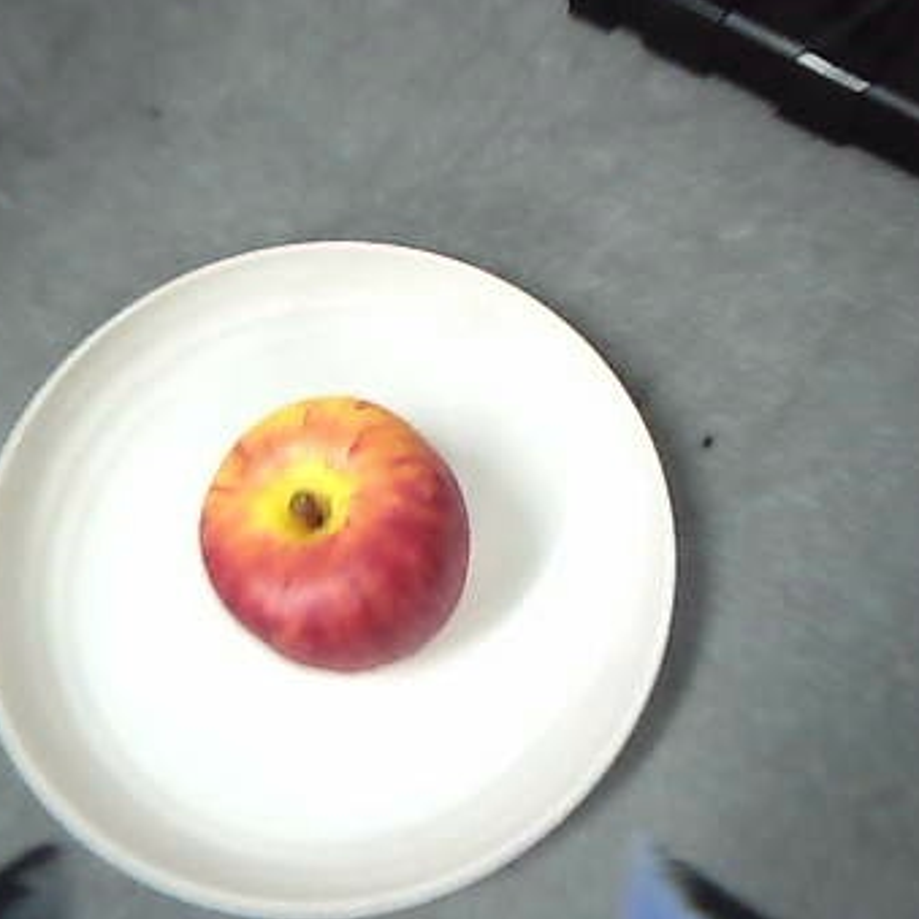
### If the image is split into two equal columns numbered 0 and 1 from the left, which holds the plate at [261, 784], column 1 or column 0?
column 0

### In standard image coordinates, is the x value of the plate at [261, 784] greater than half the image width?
no

